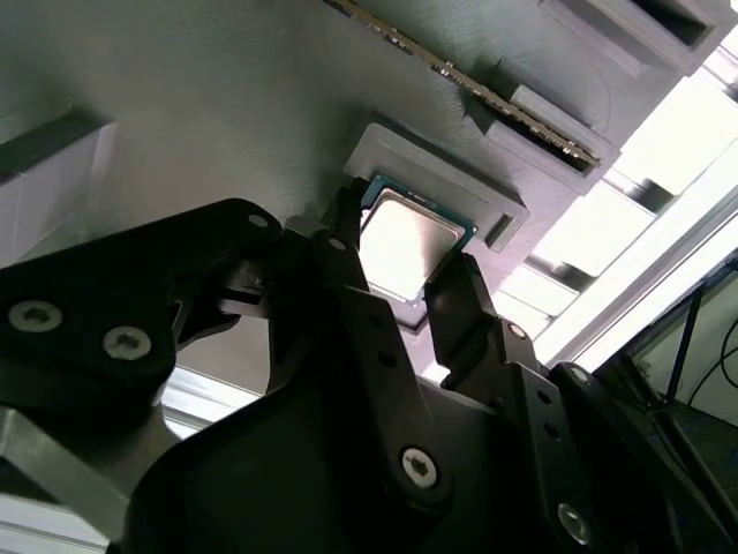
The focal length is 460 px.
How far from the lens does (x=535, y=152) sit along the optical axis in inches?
4.72

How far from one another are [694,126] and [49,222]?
0.664ft

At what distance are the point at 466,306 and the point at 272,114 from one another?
82mm

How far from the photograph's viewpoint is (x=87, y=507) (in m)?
0.061

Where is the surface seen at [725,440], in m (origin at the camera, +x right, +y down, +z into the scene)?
(1.220, 0.565, 1.538)

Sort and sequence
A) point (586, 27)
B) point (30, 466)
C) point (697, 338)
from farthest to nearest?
point (697, 338)
point (586, 27)
point (30, 466)

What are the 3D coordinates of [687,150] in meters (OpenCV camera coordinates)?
(0.107, -0.041, 0.151)

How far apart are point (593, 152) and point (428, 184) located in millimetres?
46

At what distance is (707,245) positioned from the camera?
170 mm

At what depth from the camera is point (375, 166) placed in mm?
137

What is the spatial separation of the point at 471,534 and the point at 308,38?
124 millimetres

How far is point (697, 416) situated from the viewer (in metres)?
1.418

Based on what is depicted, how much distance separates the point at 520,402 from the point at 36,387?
8.0 centimetres

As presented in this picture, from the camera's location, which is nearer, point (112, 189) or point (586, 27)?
point (586, 27)

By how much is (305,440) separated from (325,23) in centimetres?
10.9

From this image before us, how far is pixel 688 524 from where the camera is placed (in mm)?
78

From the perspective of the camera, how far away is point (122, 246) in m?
0.085

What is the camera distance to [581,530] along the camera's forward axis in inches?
2.56

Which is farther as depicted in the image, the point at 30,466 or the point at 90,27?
the point at 90,27

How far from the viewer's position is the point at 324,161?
14.6cm

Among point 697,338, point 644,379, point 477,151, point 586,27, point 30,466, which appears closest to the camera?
point 30,466

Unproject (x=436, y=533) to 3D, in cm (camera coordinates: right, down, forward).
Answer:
(0.9, 3.5, 6.1)
